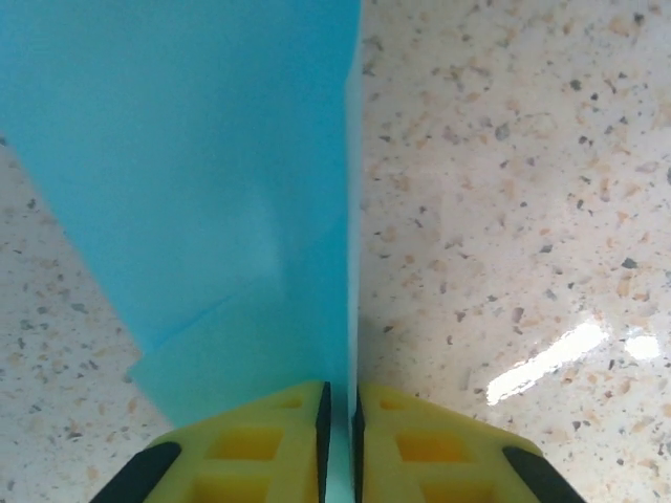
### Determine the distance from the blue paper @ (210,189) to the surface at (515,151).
2.7 inches.

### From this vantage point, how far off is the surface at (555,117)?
3.4 inches.

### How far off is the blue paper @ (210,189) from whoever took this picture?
3.6 inches.

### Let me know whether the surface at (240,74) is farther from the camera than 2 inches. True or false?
True.

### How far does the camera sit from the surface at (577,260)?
3.5 inches.

